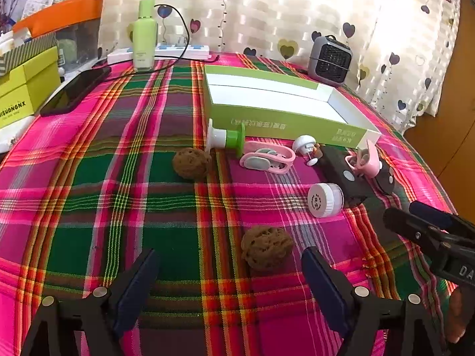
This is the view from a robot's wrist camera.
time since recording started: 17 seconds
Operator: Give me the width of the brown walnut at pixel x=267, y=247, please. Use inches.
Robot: 1.1 inches or so.
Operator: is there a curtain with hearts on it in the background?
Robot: yes, there's a pale curtain with hearts on it.
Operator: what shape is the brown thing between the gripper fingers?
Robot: round, like a ball
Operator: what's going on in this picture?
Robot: black gripper fingers are over a table with a bright plaid cloth, with two brown walnut-like balls, some small items and an open green and white box on it.
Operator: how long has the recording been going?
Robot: 17 seconds
